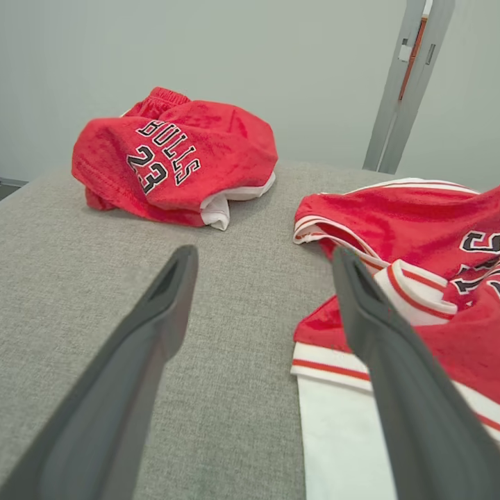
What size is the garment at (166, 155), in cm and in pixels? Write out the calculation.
Physical size ≈ 17.4 cm
Opposite edges: (77, 138), (274, 177)
Apparent size = sqrt((274 - 77)^2 + (177 - 138)^2) = 201 px
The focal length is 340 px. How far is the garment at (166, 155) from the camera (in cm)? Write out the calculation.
Depth = focal length * physical size / apparent size = 340 * 17.4 / 201 = 29.4 cm
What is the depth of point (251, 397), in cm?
18.6
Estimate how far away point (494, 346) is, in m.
0.170
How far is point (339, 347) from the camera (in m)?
0.190
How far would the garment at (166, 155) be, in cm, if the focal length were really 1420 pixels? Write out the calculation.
Depth = focal length * physical size / apparent size = 1420 * 17.4 / 201 = 122.9 cm
